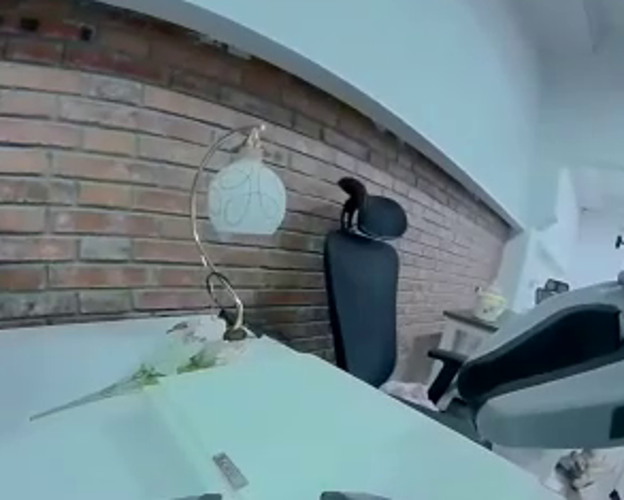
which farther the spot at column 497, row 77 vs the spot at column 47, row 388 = spot at column 497, row 77
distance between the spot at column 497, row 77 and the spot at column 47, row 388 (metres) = 2.4
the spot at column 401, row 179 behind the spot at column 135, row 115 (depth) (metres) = 0.7
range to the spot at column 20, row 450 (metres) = 0.2
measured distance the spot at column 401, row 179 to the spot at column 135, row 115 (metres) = 1.0
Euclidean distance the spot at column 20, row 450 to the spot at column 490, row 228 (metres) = 2.7
